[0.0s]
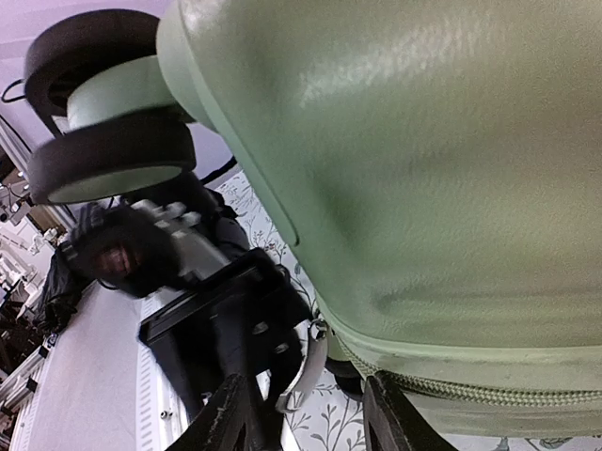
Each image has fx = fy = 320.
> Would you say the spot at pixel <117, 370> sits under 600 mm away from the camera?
yes
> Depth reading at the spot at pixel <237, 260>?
175 mm
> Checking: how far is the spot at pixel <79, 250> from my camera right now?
114 mm
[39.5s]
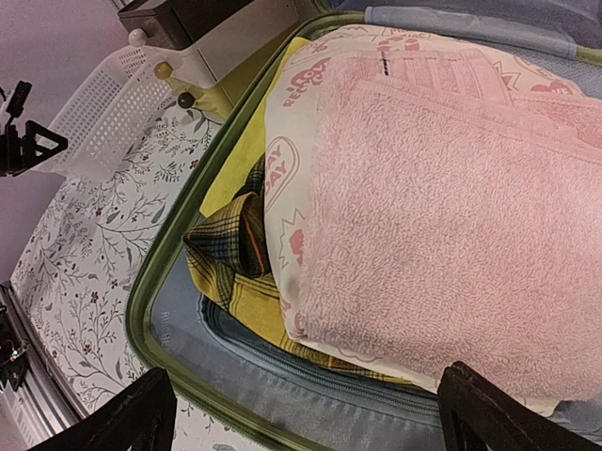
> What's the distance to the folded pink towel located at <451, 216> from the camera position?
129 mm
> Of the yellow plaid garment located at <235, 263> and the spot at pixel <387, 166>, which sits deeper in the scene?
the yellow plaid garment located at <235, 263>
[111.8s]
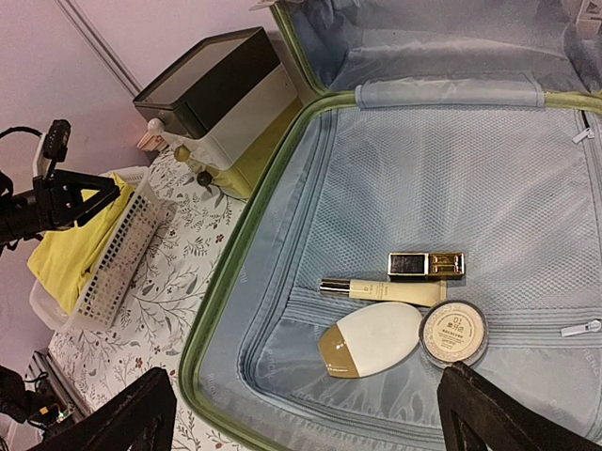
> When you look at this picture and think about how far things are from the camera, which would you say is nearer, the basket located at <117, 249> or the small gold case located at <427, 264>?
the small gold case
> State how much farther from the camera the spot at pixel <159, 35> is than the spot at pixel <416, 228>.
254 mm
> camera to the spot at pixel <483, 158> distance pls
309 mm
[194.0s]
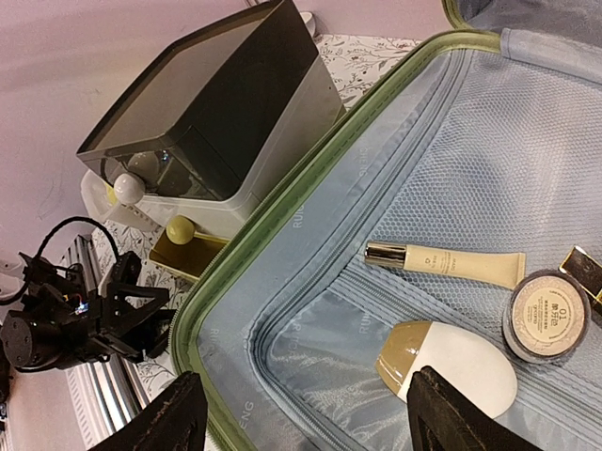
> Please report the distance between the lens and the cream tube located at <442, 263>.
206 mm
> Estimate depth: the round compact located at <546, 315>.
159 mm
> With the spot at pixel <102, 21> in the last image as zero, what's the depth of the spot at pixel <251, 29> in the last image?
-247 mm
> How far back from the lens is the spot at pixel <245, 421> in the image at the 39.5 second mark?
152 mm
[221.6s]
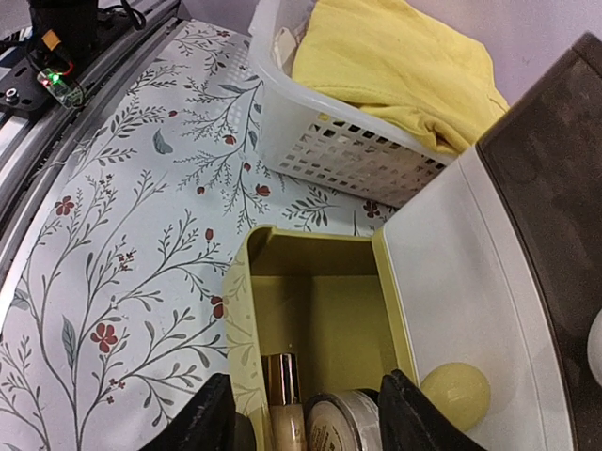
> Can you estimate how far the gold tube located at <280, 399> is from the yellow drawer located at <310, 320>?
60 mm
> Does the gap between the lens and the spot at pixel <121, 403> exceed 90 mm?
yes
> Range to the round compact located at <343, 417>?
126 mm
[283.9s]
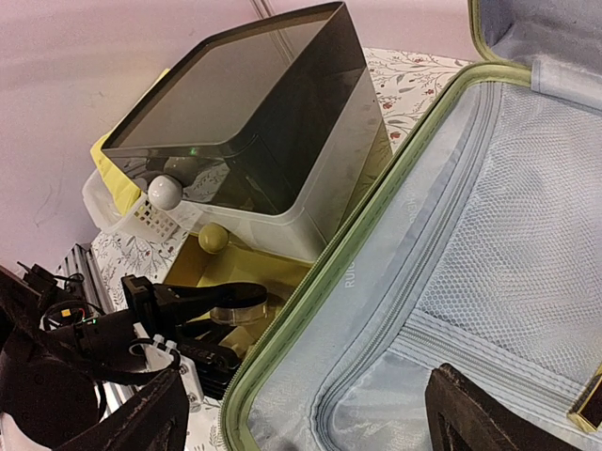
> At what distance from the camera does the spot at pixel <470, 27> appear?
270 mm
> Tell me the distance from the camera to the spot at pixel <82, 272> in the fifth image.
161 mm
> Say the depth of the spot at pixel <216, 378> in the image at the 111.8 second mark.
263 mm
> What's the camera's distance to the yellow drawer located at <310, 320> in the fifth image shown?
201 mm
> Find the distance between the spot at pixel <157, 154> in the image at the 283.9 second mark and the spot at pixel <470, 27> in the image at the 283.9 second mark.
336 mm
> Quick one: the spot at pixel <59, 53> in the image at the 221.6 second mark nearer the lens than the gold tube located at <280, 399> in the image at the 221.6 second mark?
no
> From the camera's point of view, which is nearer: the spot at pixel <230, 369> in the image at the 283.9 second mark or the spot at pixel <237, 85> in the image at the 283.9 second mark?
the spot at pixel <230, 369> in the image at the 283.9 second mark
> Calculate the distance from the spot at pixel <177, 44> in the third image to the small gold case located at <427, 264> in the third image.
660 mm
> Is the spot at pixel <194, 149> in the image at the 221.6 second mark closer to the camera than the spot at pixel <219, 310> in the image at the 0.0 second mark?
no
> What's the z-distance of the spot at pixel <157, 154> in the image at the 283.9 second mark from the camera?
218 mm
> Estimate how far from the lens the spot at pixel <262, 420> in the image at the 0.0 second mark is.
127 mm
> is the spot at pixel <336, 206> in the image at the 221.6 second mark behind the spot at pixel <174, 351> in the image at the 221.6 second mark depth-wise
yes
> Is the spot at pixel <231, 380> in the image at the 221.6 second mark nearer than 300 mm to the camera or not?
yes
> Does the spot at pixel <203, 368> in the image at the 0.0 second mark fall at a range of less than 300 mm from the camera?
yes
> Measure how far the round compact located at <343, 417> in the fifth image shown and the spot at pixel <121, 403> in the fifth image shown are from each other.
117 mm
